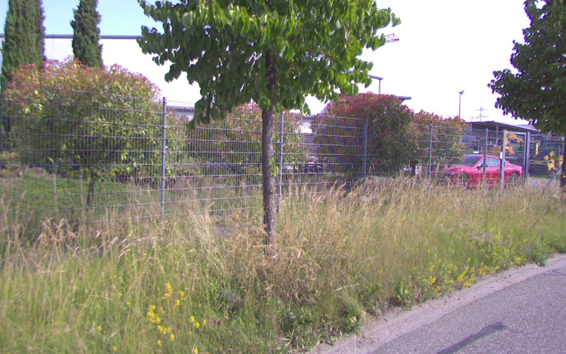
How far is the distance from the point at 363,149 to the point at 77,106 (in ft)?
20.9

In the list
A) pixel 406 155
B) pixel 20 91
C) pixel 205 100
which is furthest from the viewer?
pixel 406 155

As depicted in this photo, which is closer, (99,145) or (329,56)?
(329,56)

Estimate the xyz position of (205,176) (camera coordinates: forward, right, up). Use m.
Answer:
(8.46, -1.66, 0.01)

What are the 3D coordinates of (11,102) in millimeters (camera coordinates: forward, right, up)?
(5807, -4128, 1076)

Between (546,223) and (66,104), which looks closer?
(66,104)

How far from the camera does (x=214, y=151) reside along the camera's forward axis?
8.16m

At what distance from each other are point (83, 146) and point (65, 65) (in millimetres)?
1606

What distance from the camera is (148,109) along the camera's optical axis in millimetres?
6217

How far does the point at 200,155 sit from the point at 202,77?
16.2 ft

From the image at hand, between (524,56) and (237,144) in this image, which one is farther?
(524,56)

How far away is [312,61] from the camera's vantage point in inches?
168

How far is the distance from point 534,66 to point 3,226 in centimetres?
1015

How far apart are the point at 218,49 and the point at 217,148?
4.32 metres

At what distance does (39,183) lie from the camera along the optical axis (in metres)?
5.27

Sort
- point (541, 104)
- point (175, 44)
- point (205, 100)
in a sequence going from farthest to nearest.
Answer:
point (541, 104) → point (205, 100) → point (175, 44)

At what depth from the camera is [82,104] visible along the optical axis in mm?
6173

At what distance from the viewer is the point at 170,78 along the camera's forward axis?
423cm

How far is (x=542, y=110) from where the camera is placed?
30.9 ft

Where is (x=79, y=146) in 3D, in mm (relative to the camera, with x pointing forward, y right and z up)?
(6162, -3238, 452)

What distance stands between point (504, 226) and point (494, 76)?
432 centimetres

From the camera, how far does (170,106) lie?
664cm

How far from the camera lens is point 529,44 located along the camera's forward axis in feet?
31.0
